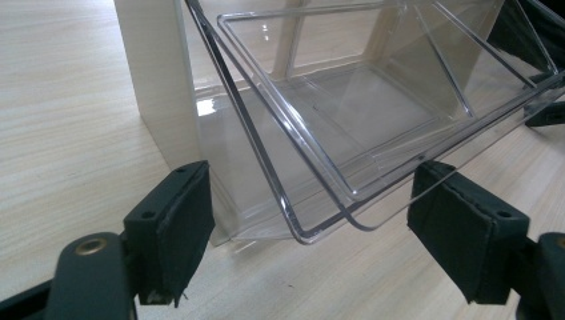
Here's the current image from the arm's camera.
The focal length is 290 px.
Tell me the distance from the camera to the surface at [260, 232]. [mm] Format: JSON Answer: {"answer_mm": 171}
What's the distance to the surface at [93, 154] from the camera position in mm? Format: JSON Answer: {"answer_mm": 187}
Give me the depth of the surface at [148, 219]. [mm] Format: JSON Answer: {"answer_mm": 65}
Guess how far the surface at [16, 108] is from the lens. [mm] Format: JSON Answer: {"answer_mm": 200}
